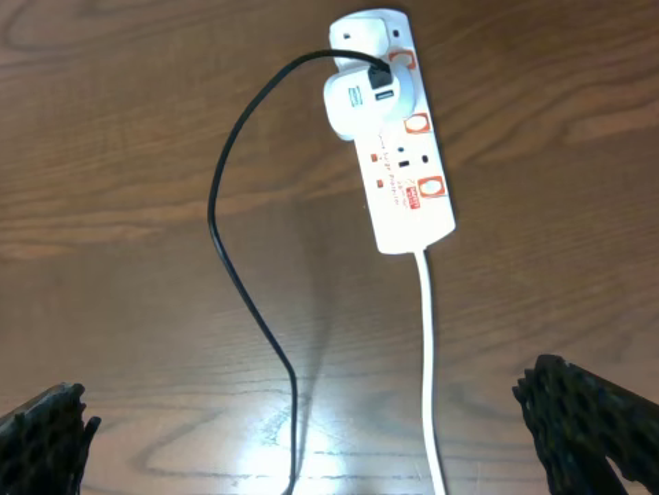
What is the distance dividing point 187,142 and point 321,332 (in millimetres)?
223

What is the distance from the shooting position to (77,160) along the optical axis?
1.437 feet

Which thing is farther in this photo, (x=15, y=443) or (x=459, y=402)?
(x=459, y=402)

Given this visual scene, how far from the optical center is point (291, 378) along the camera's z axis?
41.0 centimetres

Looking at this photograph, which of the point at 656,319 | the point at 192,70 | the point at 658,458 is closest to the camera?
the point at 658,458

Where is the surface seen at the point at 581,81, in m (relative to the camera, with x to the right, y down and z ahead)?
(0.207, -0.137, 0.387)

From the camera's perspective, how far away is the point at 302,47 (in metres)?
0.41

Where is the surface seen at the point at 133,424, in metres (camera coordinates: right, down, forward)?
(-0.196, 0.177, 0.428)

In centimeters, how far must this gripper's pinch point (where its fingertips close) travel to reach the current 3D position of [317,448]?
34.6

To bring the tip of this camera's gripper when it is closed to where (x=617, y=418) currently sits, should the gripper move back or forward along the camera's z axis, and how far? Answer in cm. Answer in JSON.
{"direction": "back", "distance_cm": 2.1}

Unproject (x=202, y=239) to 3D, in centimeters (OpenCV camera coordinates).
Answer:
(-12.3, -0.7, 42.1)

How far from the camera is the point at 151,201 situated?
0.43 meters

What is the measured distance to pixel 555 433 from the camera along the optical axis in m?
0.09

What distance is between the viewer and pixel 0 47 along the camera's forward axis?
0.45 metres

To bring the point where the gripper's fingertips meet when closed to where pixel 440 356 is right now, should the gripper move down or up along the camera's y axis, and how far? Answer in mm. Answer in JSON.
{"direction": "down", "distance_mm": 60}

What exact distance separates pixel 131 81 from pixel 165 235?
0.16 meters

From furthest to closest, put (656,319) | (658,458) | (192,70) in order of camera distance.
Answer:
1. (192,70)
2. (656,319)
3. (658,458)

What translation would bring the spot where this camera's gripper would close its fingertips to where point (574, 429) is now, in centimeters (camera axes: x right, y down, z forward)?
(5.2, -0.2, -1.2)

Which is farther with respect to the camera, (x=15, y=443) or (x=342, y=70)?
(x=342, y=70)

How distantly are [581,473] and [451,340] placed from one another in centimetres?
31.6

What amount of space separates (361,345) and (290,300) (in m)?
0.08

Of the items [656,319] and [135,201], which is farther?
[135,201]

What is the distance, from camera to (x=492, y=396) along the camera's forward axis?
0.39 m

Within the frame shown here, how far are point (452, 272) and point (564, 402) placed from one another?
1.035ft

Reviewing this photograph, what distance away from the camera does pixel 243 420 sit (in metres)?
0.41

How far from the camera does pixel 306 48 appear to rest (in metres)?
0.41

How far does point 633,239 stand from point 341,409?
0.28 metres
